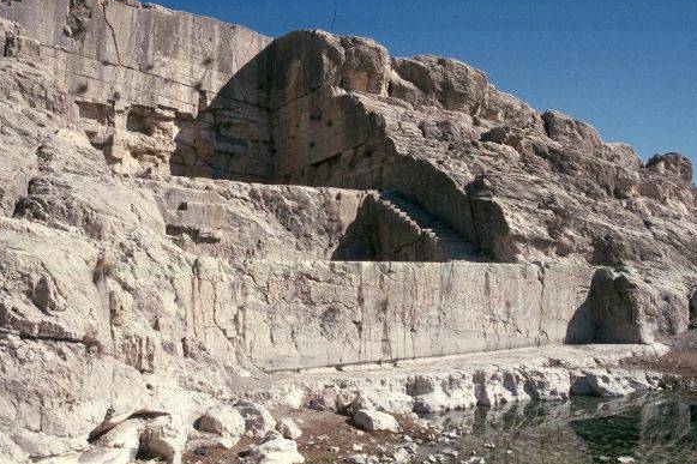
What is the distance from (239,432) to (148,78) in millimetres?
11947

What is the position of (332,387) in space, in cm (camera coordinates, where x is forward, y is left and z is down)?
(798, 18, 178)

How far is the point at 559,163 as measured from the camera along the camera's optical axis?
17.5m

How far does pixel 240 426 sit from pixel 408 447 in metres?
1.67

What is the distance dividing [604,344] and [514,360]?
3.26 m

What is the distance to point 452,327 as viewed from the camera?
10.4 metres

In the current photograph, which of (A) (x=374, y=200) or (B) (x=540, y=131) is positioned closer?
(A) (x=374, y=200)

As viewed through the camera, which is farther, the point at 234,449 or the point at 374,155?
the point at 374,155

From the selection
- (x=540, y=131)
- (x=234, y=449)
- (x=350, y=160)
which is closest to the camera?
(x=234, y=449)

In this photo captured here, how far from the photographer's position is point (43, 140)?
8.78 meters

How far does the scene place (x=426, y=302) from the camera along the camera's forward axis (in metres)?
10.1

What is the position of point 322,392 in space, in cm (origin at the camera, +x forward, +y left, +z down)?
(786, 30, 181)

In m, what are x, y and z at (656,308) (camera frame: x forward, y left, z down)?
(13.49, -5.96, 1.48)

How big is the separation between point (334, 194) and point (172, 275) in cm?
669

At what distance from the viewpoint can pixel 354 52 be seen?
17.9 meters

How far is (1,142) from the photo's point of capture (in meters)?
7.98

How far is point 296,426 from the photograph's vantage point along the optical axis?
6914mm

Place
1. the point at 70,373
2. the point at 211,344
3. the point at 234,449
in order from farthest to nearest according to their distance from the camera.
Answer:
the point at 211,344 > the point at 234,449 > the point at 70,373

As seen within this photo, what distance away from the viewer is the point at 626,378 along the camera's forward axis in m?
10.9

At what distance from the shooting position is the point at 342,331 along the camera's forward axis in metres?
9.02

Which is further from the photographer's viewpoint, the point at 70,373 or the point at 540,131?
the point at 540,131

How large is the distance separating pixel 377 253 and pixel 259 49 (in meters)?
7.65

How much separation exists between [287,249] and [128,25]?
744cm
